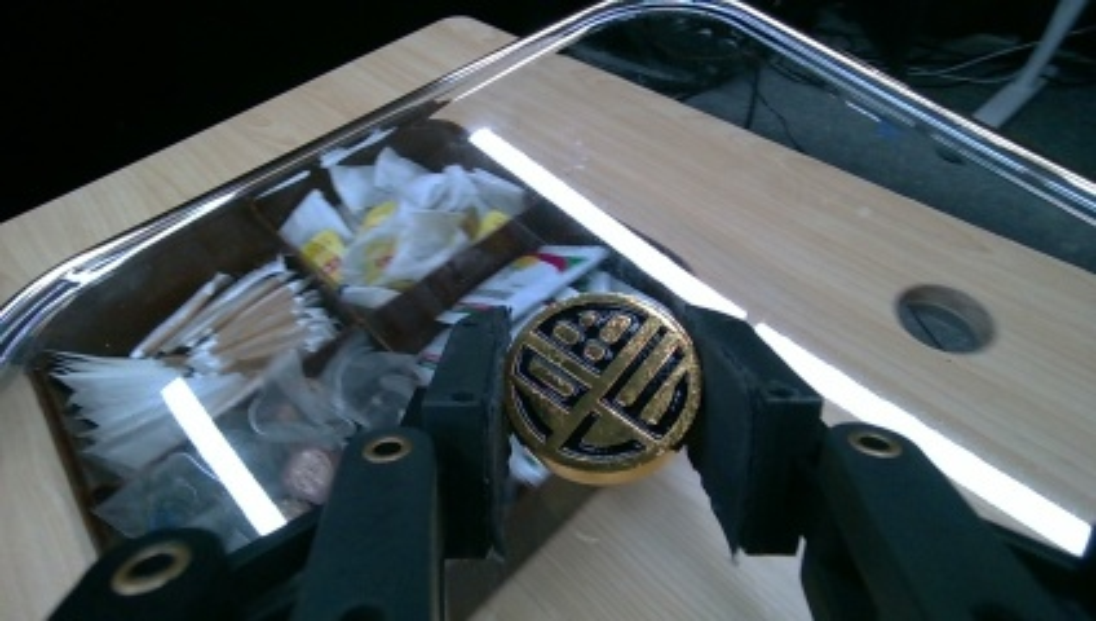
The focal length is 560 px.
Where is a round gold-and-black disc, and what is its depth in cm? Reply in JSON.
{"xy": [603, 368], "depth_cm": 9.0}
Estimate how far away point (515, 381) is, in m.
0.09
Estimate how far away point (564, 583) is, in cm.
24.0
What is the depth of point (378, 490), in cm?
6.0
